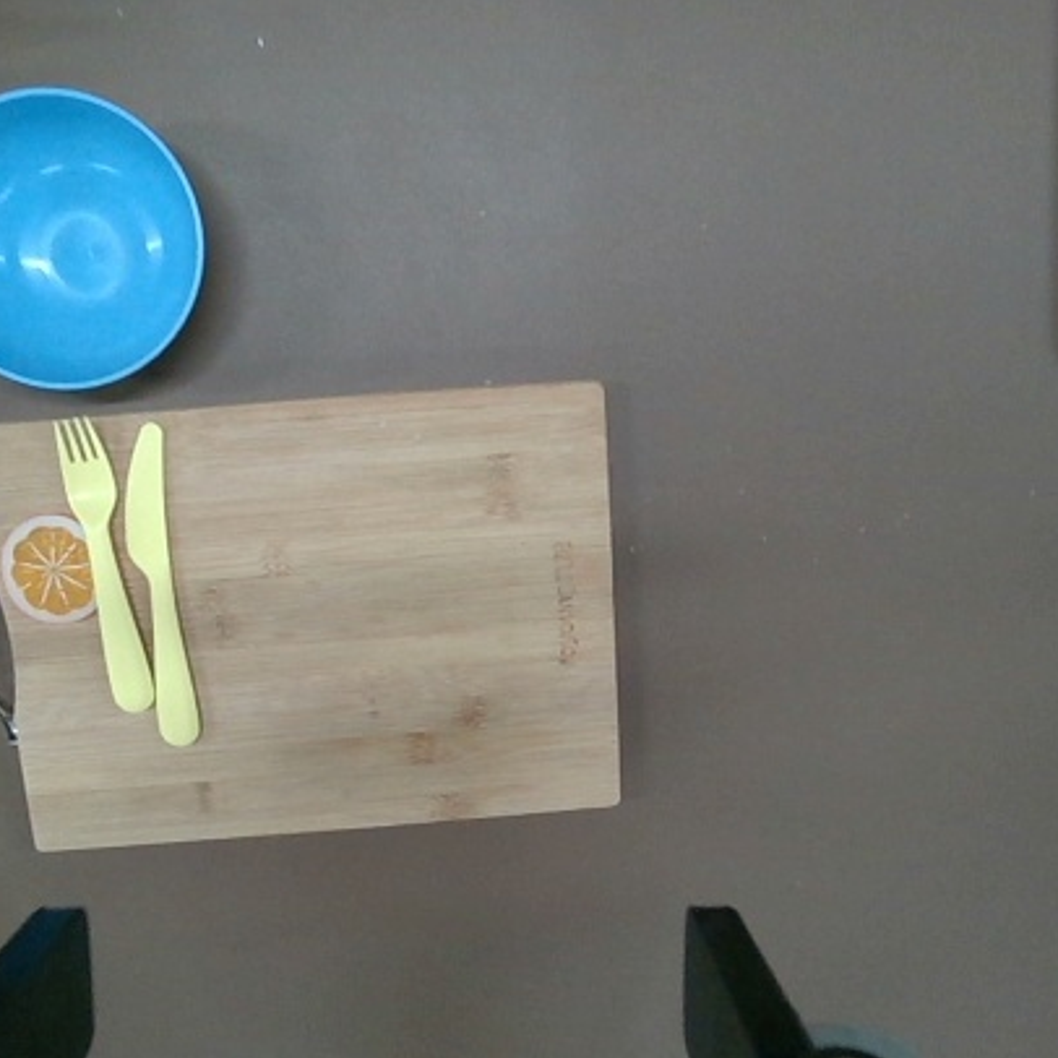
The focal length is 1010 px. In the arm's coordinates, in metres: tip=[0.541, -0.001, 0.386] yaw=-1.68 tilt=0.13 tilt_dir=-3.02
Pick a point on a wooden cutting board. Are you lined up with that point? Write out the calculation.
Wooden cutting board: at (397, 556)
Where the gripper would land: (412, 514)
Offset right in the picture: about -0.008 m
Offset up in the picture: about -0.022 m
Picture right, in the arm's axes = (cos(yaw), sin(yaw)) = (cos(-1.68), sin(-1.68)) = (-0.109, -0.994)
Picture up, in the arm's axes = (-sin(yaw), cos(yaw)) = (0.994, -0.109)
Move = offset right * picture right + offset up * picture up = -0.008 * (-0.109, -0.994) + (-0.022) * (0.994, -0.109) = (-0.021, 0.010) m
Goal = tip + move = (0.541, -0.001) + (-0.021, 0.010) = (0.520, 0.009) m
Length of the move = sqrt((-0.021)^2 + 0.010^2) = 0.023 m
Lined up (within 0.02 m)? 0.023 >= 0.02, so no
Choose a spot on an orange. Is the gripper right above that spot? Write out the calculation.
Orange: at (48, 569)
Where the gripper would land: (412, 514)
Offset right in the picture: about -0.191 m
Offset up in the picture: about -0.023 m
Picture right, in the arm's axes = (cos(yaw), sin(yaw)) = (cos(-1.68), sin(-1.68)) = (-0.109, -0.994)
Picture up, in the arm's axes = (-sin(yaw), cos(yaw)) = (0.994, -0.109)
Move = offset right * picture right + offset up * picture up = -0.191 * (-0.109, -0.994) + (-0.023) * (0.994, -0.109) = (-0.002, 0.192) m
Goal = tip + move = (0.541, -0.001) + (-0.002, 0.192) = (0.539, 0.191) m
Length of the move = sqrt((-0.002)^2 + 0.192^2) = 0.192 m
Lined up (within 0.02 m)? 0.192 >= 0.02, so no
